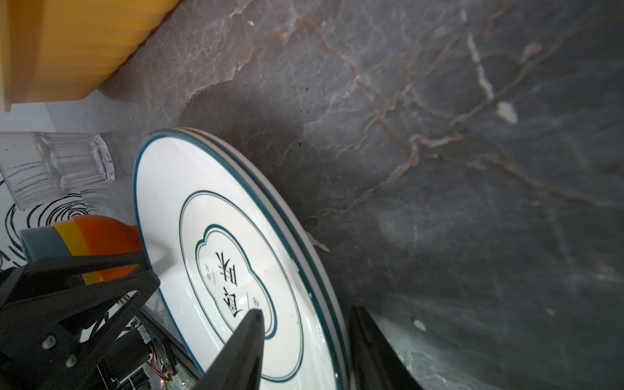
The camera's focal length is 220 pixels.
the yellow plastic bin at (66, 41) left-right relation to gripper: left
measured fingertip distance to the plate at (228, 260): 7.4 cm
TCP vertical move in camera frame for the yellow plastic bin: up
